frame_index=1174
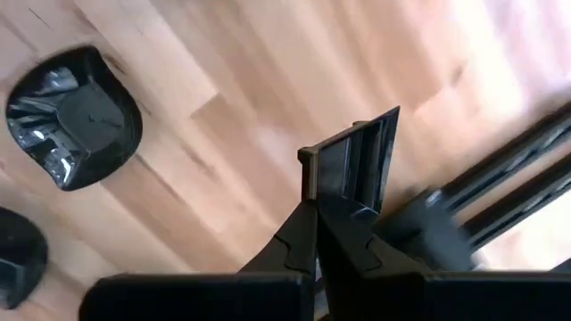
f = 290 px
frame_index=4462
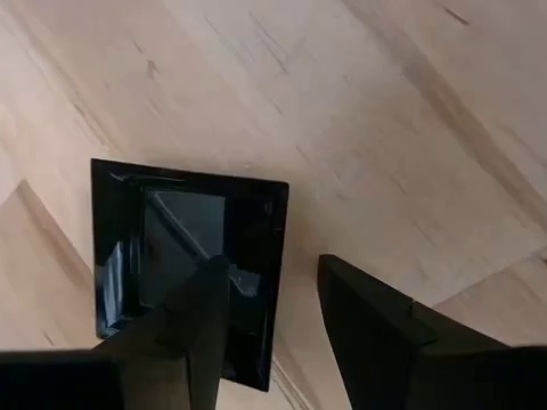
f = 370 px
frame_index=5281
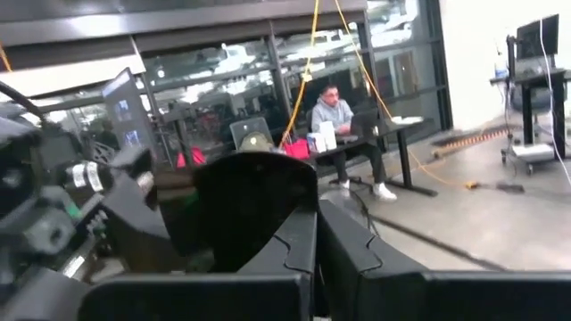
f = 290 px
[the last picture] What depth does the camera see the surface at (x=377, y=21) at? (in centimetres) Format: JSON {"result_cm": 437.2}
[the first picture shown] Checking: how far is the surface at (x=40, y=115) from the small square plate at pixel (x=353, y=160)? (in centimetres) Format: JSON {"result_cm": 22.0}
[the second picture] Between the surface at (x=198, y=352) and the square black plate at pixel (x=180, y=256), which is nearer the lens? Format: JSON {"result": "surface at (x=198, y=352)"}
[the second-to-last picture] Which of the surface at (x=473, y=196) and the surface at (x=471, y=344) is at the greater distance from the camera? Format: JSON {"result": "surface at (x=473, y=196)"}
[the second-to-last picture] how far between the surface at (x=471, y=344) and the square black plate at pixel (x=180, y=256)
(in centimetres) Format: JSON {"result_cm": 7.8}
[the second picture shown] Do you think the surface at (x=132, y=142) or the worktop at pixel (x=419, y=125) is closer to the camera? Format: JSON {"result": "worktop at pixel (x=419, y=125)"}
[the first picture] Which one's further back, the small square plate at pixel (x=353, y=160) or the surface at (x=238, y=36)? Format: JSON {"result": "surface at (x=238, y=36)"}
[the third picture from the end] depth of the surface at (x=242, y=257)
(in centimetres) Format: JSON {"result_cm": 29.1}
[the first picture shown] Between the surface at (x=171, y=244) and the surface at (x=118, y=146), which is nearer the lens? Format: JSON {"result": "surface at (x=118, y=146)"}
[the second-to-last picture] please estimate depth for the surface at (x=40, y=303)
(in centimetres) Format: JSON {"result_cm": 14.8}
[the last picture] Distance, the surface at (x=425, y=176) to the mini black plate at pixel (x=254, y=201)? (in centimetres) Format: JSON {"result_cm": 371.6}
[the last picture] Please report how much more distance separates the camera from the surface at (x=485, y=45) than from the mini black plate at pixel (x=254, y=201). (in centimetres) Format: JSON {"result_cm": 443.9}
